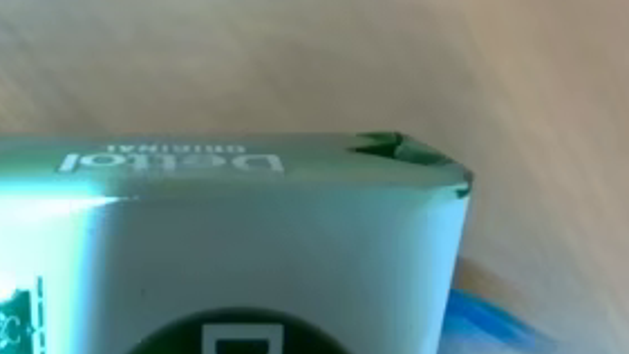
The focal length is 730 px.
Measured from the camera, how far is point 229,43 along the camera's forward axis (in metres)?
0.148

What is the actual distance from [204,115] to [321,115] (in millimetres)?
24

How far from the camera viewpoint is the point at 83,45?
0.468 ft

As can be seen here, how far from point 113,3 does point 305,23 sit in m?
0.038

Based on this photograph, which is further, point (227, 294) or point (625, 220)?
point (625, 220)

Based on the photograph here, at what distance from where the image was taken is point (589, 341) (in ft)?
0.588

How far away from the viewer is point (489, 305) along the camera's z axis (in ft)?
0.567

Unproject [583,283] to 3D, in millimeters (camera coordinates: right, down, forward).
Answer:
(59, 24, 175)

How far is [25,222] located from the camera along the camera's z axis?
52mm

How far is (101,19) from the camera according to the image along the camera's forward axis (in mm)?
142

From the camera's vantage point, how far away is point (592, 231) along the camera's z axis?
17.2 cm

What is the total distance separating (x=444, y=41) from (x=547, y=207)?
44 mm

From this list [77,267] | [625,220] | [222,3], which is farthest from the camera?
[625,220]

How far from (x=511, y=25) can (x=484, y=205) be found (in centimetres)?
3.7

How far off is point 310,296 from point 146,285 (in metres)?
0.013

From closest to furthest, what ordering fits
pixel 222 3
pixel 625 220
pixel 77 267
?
pixel 77 267 → pixel 222 3 → pixel 625 220

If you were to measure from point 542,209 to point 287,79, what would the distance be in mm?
63

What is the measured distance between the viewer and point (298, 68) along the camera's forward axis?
15.2 centimetres

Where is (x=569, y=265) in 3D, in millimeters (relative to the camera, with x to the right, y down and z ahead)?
(56, 20, 174)

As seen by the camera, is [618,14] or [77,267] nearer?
[77,267]

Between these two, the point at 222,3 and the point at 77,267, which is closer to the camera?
the point at 77,267

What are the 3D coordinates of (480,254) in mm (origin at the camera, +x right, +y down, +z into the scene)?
(36, 17, 169)

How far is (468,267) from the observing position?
0.170 m
